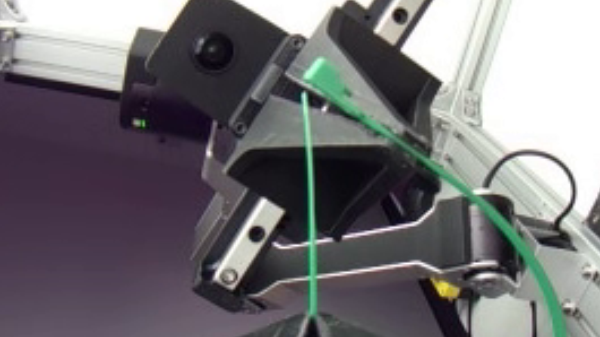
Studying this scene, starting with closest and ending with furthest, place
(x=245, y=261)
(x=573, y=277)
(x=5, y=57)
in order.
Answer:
1. (x=245, y=261)
2. (x=573, y=277)
3. (x=5, y=57)

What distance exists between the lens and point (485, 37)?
73.7 centimetres

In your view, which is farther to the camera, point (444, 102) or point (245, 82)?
point (444, 102)

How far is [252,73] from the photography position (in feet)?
0.675

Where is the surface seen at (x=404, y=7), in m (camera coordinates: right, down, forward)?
(0.040, -0.063, 0.190)

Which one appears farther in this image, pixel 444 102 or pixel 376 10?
pixel 444 102

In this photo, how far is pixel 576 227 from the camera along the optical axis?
44.2 cm

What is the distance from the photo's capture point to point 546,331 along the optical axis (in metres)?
0.487

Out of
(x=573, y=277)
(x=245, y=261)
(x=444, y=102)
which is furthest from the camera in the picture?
(x=444, y=102)

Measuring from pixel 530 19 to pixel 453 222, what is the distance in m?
0.398

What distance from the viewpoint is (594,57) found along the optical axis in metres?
0.497

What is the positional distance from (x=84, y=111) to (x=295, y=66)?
3080 millimetres

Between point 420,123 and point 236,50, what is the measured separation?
0.268 ft

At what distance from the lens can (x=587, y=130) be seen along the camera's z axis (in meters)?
0.493

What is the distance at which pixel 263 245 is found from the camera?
194 millimetres

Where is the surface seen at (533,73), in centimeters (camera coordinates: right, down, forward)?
(30.4, -12.7, 61.9)

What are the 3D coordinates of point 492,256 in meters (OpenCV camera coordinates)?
(0.153, 0.070, 0.387)

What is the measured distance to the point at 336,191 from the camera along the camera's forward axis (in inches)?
6.76

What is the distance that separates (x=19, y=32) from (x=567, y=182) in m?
0.758

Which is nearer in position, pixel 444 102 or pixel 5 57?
pixel 5 57

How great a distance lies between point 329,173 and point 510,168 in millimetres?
478

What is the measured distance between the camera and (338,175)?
169 mm

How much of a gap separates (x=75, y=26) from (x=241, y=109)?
633 millimetres
